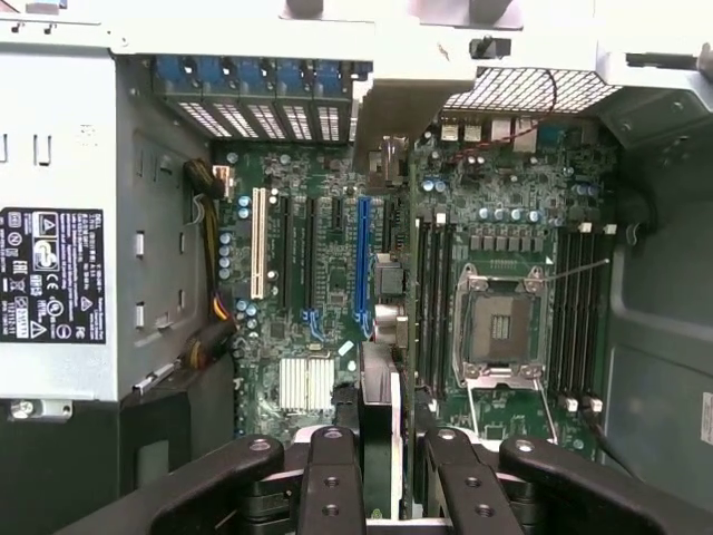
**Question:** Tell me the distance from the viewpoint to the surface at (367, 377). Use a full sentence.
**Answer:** The estimated depth of the surface at (367, 377) from the camera is 134 millimetres.

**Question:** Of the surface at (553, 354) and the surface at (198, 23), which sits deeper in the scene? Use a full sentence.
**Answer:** Of the surface at (553, 354) and the surface at (198, 23), the one farther from the camera is the surface at (553, 354).

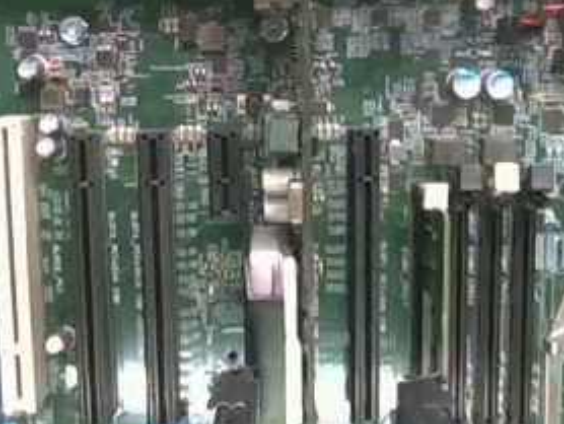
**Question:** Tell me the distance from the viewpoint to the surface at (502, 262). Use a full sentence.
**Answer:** The estimated depth of the surface at (502, 262) from the camera is 241 millimetres.

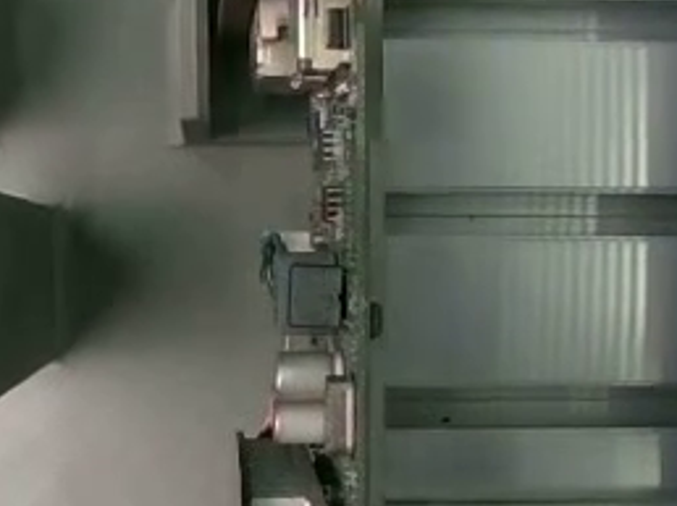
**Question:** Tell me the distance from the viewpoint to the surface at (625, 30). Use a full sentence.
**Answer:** The estimated depth of the surface at (625, 30) from the camera is 215 millimetres.

